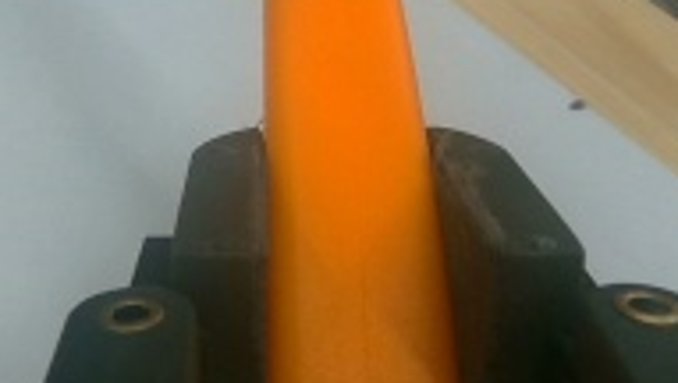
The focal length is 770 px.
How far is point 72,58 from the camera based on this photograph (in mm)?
242

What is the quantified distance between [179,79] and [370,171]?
0.537 feet

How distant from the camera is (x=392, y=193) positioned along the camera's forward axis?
3.69 inches

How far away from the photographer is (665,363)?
6.7 centimetres

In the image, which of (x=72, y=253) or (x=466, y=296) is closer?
(x=466, y=296)

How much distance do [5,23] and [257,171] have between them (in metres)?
0.187

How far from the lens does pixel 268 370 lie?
0.277 feet

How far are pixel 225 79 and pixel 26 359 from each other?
0.109 m

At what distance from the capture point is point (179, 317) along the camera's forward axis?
0.072 metres

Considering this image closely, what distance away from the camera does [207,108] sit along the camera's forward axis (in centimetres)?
24.0

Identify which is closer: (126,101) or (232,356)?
(232,356)

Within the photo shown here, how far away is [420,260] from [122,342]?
37 millimetres

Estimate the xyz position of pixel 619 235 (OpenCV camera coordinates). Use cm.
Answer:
(8.5, 1.4, 24.1)

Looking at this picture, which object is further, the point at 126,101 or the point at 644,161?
the point at 644,161

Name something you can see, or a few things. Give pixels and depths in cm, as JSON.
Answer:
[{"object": "orange handle", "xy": [342, 246], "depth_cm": 9.0}]

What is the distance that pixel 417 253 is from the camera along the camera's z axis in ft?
0.300

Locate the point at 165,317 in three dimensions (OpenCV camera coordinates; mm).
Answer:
(-17, 12, 72)

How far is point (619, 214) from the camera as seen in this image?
0.808 ft
